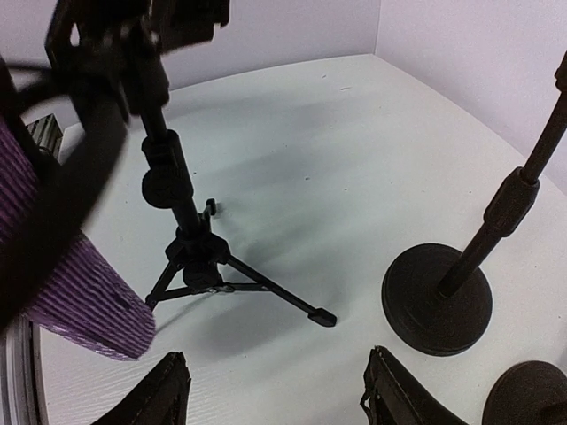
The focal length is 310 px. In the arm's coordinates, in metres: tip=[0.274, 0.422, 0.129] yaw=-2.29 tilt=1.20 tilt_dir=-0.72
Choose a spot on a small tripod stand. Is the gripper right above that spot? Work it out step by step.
Small tripod stand: at (197, 257)
Where the gripper would land: (279, 407)
Error right in the image: about -0.052 m
Error up in the image: about 0.087 m
Image right, in the arm's axes = (cos(yaw), sin(yaw)) = (cos(-2.29), sin(-2.29)) = (-0.659, -0.752)
Image up, in the arm's axes = (-sin(yaw), cos(yaw)) = (0.752, -0.659)
Move = error right * image right + error up * image up = -0.052 * (-0.659, -0.752) + 0.087 * (0.752, -0.659) = (0.100, -0.018) m
Target = tip + move = (0.274, 0.422) + (0.100, -0.018) = (0.374, 0.404) m
Length of the move = sqrt(0.100^2 + (-0.018)^2) = 0.102 m
Lined up (within 0.02 m)? 0.102 >= 0.02, so no
